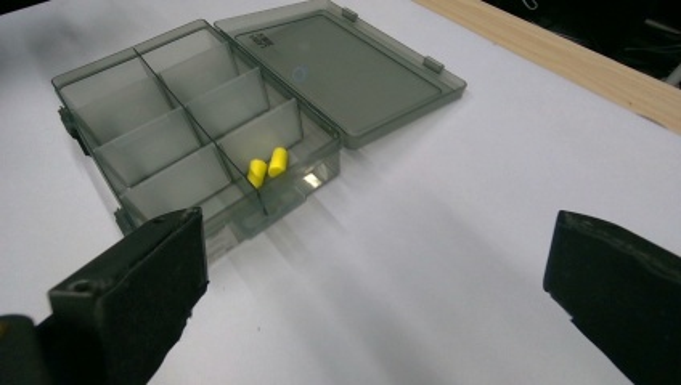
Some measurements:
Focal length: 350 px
**Depth reading at the spot at (x=58, y=228)?
A) 0.239 metres
B) 0.436 metres
C) 1.445 metres
D) 0.794 metres**
A)

**Okay, the spot at (x=667, y=210) versus the spot at (x=516, y=53): which one's closer to the camera?
A) the spot at (x=667, y=210)
B) the spot at (x=516, y=53)**
A)

**I want to know how far the spot at (x=224, y=16) is from the camera.
A) 0.806 metres
B) 0.393 metres
C) 0.192 metres**
B)

